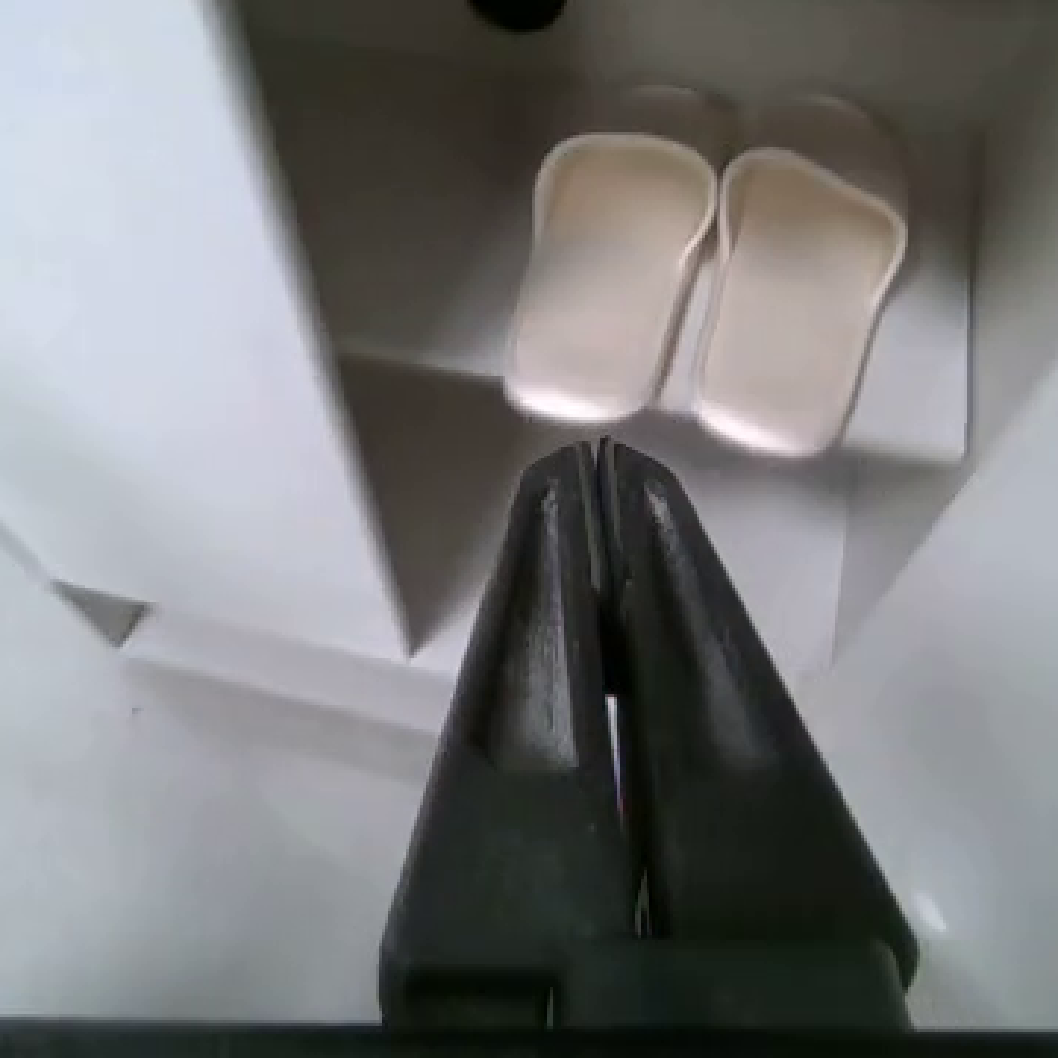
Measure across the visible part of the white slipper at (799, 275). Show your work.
Actual size ≈ 8.6 cm
Endpoints: (720, 266), (889, 287)
Size in pixels = √((889 - 720)² + (287 - 266)²) = 170 px
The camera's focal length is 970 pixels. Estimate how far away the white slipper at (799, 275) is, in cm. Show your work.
Distance from the camera = focal length × actual size / size in pixels = 970 × 8.6 / 170 = 49.1 cm
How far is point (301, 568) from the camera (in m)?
0.586
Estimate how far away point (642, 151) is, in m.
0.503
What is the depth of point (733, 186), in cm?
50.2
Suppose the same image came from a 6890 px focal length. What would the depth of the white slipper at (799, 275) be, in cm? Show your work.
Distance from the camera = focal length × actual size / size in pixels = 6890 × 8.6 / 170 = 348.6 cm
